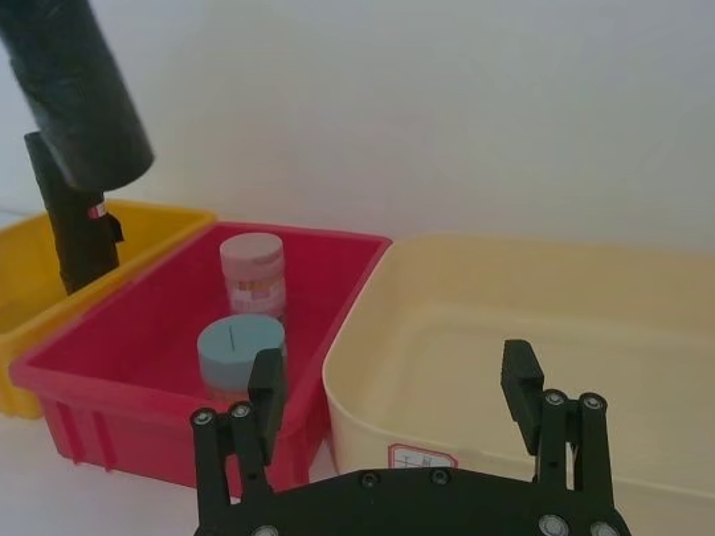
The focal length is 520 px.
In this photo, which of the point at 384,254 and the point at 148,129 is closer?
the point at 384,254

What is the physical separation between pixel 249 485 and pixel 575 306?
1.267 feet

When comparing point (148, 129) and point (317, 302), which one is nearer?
point (317, 302)

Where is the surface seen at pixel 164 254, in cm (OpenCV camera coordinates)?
(-16.1, -1.1, 44.0)

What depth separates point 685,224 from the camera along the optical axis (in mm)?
457

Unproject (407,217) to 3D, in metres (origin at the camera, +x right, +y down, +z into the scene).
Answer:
(0.051, -0.052, 0.536)

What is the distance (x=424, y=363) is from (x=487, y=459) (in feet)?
0.653

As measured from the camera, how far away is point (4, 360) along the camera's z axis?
337 mm

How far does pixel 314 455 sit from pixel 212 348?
0.317ft

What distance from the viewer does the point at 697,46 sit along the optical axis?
391 mm

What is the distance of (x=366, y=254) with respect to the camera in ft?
1.518

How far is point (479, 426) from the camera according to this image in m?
0.357

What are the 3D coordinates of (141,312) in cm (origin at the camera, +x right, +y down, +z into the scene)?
(-16.4, 3.4, 40.1)

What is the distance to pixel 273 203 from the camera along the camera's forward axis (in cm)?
57.7

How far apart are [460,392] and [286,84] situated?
0.336 m

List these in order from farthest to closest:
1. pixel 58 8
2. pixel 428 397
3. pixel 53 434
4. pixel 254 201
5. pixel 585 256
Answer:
pixel 254 201
pixel 585 256
pixel 428 397
pixel 53 434
pixel 58 8

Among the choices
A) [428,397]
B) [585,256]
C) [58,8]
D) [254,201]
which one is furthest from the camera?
[254,201]

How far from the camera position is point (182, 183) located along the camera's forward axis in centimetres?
60.4

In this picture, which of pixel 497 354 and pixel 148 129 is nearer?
pixel 497 354

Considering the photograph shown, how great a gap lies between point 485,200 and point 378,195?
109 millimetres

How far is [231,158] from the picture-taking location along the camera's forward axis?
56.9 cm

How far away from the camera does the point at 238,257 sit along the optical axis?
402 millimetres

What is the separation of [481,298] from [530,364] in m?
0.308
